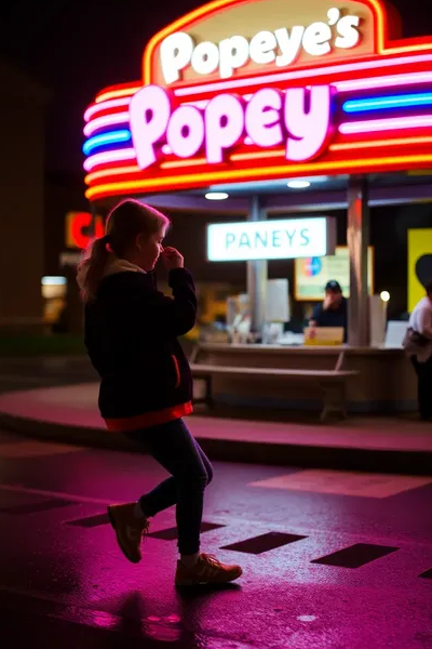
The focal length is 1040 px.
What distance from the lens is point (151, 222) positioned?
5.56 m

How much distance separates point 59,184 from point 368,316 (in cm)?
4583

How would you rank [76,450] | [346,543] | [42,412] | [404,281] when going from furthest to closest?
[404,281]
[42,412]
[76,450]
[346,543]

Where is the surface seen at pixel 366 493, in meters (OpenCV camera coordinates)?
(1.30, 1.46, 8.99)

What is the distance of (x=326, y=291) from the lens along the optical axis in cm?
1502

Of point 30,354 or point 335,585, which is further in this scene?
point 30,354

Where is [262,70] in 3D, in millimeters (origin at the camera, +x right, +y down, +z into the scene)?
(627, -3382, 13901)

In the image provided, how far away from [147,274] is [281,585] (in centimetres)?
188

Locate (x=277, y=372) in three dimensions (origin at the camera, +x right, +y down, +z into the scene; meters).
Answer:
(0.79, 0.62, 13.48)

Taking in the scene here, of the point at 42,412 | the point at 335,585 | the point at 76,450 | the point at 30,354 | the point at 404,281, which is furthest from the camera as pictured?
the point at 30,354

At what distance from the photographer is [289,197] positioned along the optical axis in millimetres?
16656

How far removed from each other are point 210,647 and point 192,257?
4071 centimetres

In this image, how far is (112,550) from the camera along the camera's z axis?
22.0 ft

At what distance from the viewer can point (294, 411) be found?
14621mm

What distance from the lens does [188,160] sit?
14183 millimetres

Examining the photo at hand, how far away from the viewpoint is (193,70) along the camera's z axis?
576 inches

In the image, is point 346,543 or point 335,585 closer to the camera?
point 335,585

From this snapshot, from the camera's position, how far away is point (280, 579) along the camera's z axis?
5935mm

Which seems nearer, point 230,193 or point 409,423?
point 409,423

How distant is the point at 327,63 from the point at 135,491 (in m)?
6.69

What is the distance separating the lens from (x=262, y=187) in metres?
15.0

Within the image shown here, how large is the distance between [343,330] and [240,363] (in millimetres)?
1567

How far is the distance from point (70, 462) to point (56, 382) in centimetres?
1255
